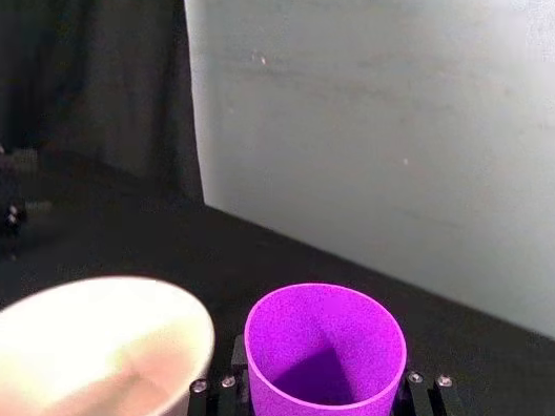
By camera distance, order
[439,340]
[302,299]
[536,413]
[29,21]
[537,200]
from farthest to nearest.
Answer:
[29,21]
[537,200]
[439,340]
[536,413]
[302,299]

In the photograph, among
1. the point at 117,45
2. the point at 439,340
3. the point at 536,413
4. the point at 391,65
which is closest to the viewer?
the point at 536,413

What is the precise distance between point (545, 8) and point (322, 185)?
1.504 feet

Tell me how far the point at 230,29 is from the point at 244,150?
25.7cm

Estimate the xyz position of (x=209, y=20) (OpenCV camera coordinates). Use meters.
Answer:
(-0.147, -0.407, 0.888)

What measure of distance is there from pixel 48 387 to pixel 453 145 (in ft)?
2.012

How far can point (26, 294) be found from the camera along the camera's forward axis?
415 millimetres

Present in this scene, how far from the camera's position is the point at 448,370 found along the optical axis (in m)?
0.327

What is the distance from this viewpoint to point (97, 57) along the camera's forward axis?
0.850 meters

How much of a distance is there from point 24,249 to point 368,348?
18.19 inches

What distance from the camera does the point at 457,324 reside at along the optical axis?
1.228 feet

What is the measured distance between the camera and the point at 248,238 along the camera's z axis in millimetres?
510

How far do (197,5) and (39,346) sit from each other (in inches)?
32.60

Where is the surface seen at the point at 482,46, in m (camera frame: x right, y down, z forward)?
(0.300, -0.236, 0.585)

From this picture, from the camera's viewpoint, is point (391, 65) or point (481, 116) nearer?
point (481, 116)

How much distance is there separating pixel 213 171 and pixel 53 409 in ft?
2.574

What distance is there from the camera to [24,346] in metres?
0.258

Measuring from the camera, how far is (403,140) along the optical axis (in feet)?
2.295

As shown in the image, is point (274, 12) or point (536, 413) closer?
point (536, 413)

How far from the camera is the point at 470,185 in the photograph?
655mm

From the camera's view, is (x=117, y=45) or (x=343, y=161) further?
(x=117, y=45)

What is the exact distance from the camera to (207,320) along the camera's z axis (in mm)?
257

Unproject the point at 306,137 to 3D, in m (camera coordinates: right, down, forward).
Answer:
(0.058, -0.141, 0.820)
